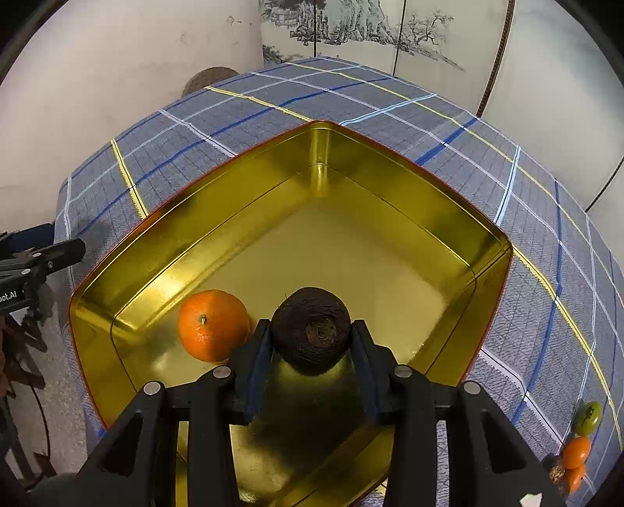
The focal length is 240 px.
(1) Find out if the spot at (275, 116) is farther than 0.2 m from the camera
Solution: Yes.
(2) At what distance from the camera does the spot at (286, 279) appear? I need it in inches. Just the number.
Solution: 6.1
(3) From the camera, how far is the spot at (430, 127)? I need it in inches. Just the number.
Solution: 10.7
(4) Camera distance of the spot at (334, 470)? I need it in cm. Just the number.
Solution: 9.6
